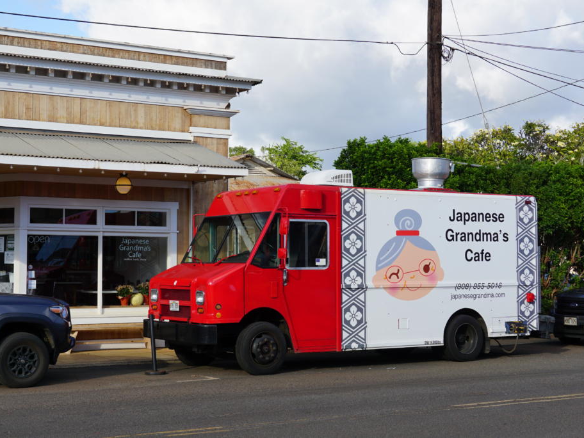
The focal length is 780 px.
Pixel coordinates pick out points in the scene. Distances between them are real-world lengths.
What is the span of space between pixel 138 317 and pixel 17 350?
5708mm

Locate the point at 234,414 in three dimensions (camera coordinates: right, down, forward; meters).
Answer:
(-0.64, 2.17, 8.66)

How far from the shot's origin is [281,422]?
825cm

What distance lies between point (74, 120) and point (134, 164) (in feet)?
7.50

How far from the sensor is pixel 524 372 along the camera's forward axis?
486 inches

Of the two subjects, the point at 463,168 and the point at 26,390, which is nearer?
the point at 26,390

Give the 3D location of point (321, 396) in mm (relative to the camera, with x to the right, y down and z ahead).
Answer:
(381, 2265, 9991)

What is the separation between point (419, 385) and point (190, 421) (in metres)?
3.93

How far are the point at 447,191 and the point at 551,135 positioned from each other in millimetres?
39598

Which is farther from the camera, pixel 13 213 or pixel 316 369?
pixel 13 213

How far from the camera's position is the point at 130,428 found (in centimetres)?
791

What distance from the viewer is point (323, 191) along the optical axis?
40.9 ft

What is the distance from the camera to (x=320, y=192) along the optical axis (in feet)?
40.7

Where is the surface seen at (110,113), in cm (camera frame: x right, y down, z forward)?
(-381, -223, 1642)

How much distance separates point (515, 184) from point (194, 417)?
13.3 metres

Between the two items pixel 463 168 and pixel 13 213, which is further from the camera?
pixel 463 168

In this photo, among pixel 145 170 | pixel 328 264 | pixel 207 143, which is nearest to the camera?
pixel 328 264

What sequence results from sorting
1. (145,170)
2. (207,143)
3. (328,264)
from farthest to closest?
(207,143) → (145,170) → (328,264)

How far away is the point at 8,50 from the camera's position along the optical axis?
15213 millimetres

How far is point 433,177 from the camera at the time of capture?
48.0 ft

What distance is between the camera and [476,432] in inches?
306

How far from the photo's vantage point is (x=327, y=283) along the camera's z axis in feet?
40.8

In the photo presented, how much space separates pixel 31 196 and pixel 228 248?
4955mm
